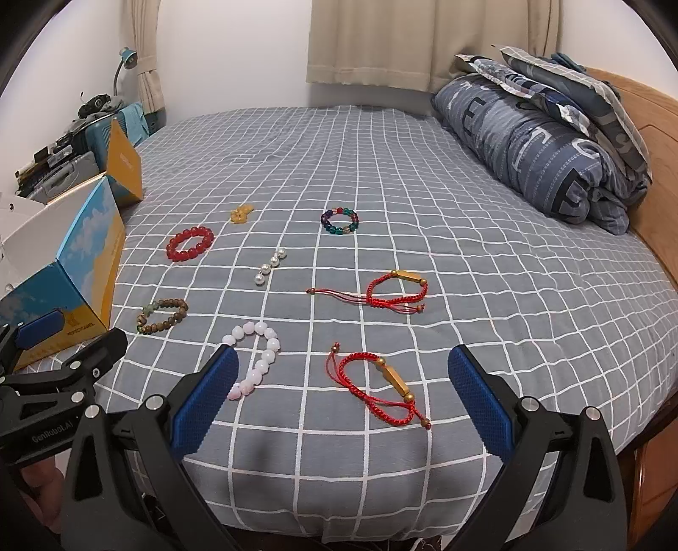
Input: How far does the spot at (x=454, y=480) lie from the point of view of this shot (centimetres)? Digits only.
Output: 13.6
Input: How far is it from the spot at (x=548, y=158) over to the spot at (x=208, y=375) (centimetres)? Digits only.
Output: 67.9
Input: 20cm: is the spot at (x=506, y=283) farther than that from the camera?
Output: yes
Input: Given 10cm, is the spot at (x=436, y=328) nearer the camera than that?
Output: no
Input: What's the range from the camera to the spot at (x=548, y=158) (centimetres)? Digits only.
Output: 41.5
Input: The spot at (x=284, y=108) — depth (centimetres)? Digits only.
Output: 101.9
